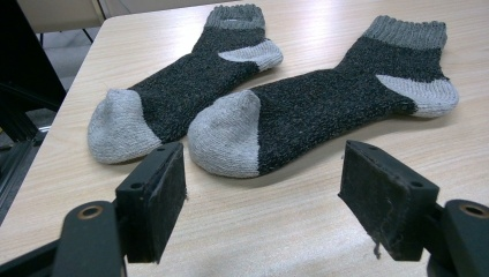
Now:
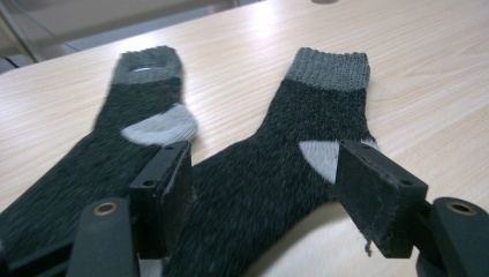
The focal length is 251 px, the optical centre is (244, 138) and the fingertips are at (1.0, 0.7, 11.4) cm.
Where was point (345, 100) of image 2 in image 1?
[419, 55]
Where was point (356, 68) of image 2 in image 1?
[434, 33]
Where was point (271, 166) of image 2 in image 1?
[350, 84]
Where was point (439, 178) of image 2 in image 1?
out of view
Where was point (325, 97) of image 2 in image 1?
[400, 52]
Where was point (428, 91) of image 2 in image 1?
out of view
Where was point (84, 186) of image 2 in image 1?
[191, 80]
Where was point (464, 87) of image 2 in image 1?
out of view
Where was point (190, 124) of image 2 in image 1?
[278, 53]
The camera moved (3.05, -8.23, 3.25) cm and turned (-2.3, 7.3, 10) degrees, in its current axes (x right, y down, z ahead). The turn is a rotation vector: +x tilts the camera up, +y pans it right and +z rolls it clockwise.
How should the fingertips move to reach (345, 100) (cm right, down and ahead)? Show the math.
Same point in image 1: (419, 55)
Lens distortion: small
With the camera's turn undone = (419, 55) rotated by (2.3, -7.3, -10) degrees = (361, 25)
Shift in y = 25 - 100 = -75 px
Pixels from centre = 25 - 138 = -113 px
Depth = (focal length × move down - pixels from centre × move ahead) / shift = (251 × (-8.23) - (-113) × 3.25) / (-75) = (-2065.73 - (-367.25)) / (-75) = -1698.48 / (-75) = 22.6 cm
Right of the camera = (x - centre x) × depth / focal length = (345 - 244) × 22.6 / 251 = 9.1 cm
Down from the camera = (y - centre y) × depth / focal length = (100 - 138) × 22.6 / 251 = -3.4 cm
From the fingertips = (right, down, depth) - fingertips = (9.1, -3.4, 22.6) - (1.0, 0.7, 11.4) = (8.1, -4.1, 11.2) cm
If I closed now, would that point be between the fingertips? no
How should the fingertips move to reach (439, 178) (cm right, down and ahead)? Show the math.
Same point in image 1: out of view, so can't triangulate
Depth ≈ 17.5 cm
Right of the camera ≈ 13.8 cm
Down from the camera ≈ 2.8 cm
From the fingertips = (right, down, depth) - fingertips = (13.8, 2.8, 17.5) - (1.0, 0.7, 11.4) = (12.8, 2.1, 6.1) cm
If I closed now, would that point be between the fingertips? no
